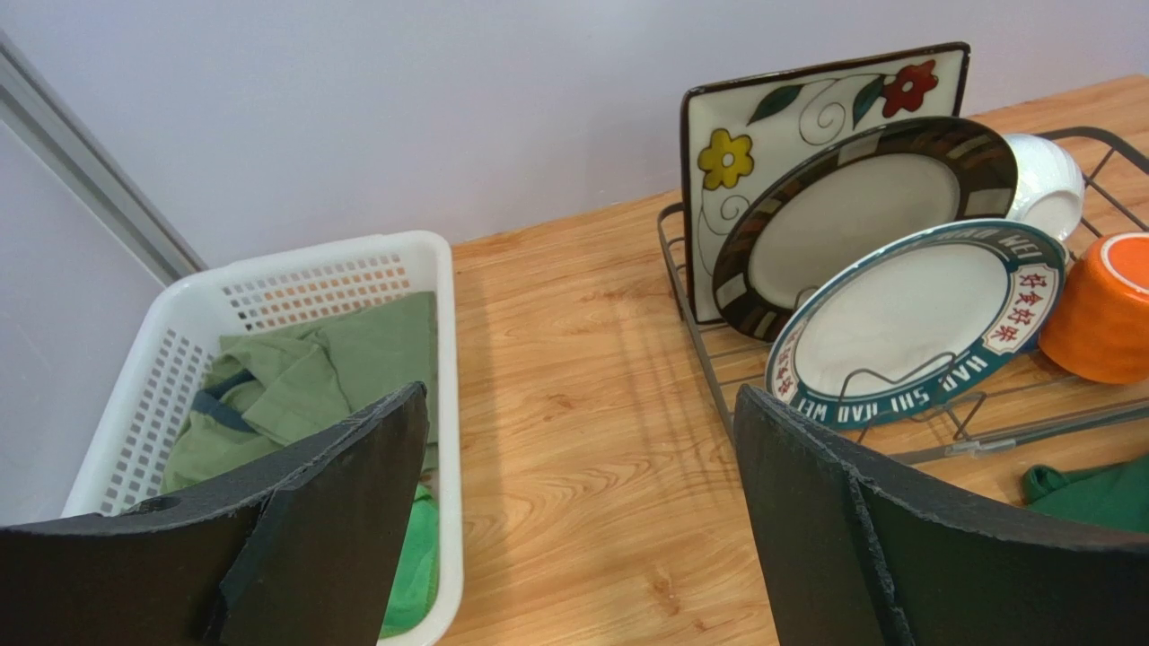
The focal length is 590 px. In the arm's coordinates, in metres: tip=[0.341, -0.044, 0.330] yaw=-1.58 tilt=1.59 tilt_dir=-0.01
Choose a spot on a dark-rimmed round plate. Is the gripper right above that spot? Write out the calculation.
Dark-rimmed round plate: pixel (919, 173)
Where the gripper would land: below the image
Offset right in the image ~ 0.222 m
Offset up in the image ~ 0.275 m
Image right, in the arm's axes = (cos(yaw), sin(yaw)) = (cos(-1.58), sin(-1.58)) = (-0.009, -1.000)
Image up, in the arm's axes = (-sin(yaw), cos(yaw)) = (1.000, -0.009)
Move = offset right * image right + offset up * image up = 0.222 * (-0.009, -1.000) + 0.275 * (1.000, -0.009) = (0.273, -0.224) m
Goal = tip + move = (0.341, -0.044) + (0.273, -0.224) = (0.614, -0.268) m
Distance to move = sqrt(0.273**2 + (-0.224)**2) = 0.353 m
Lined up (within 0.02 m)? 0.353 >= 0.02, so no
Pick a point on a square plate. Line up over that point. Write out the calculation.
Square plate: pixel (764, 119)
Where the gripper would land: below the image
Offset right in the image ~ 0.118 m
Offset up in the image ~ 0.315 m
Image right, in the arm's axes = (cos(yaw), sin(yaw)) = (cos(-1.58), sin(-1.58)) = (-0.009, -1.000)
Image up, in the arm's axes = (-sin(yaw), cos(yaw)) = (1.000, -0.009)
Move = offset right * image right + offset up * image up = 0.118 * (-0.009, -1.000) + 0.315 * (1.000, -0.009) = (0.314, -0.121) m
Goal = tip + move = (0.341, -0.044) + (0.314, -0.121) = (0.655, -0.165) m
Distance to move = sqrt(0.314**2 + (-0.121)**2) = 0.337 m
Lined up already (within 0.02 m)? 0.337 >= 0.02, so no
